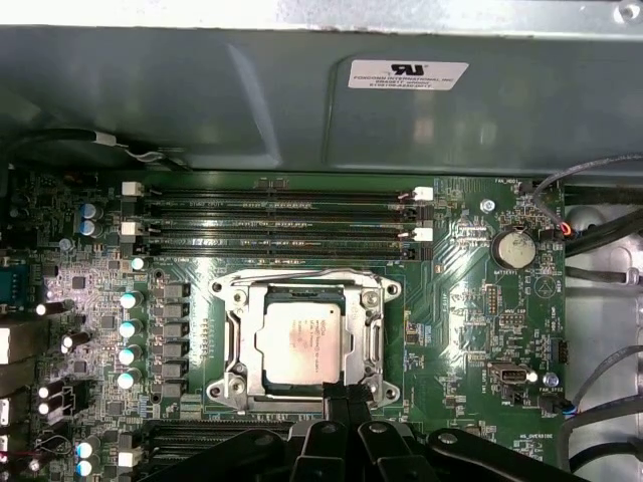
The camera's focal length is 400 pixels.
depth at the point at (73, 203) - 21.3 cm.
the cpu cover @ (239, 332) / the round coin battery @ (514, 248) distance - 15.3 cm.
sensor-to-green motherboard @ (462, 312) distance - 21.5 cm.
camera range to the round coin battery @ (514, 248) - 21.1 cm.
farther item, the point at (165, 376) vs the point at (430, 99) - The point at (165, 376).
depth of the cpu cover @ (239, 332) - 20.8 cm.
